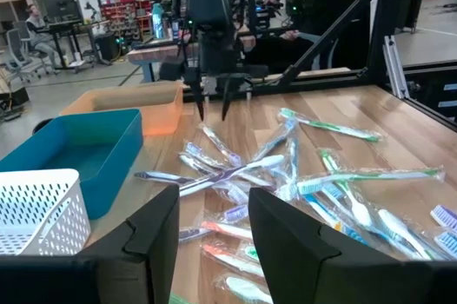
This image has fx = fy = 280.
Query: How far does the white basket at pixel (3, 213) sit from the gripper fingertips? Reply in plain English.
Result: The white basket sits 37.7 cm from the gripper's fingertips.
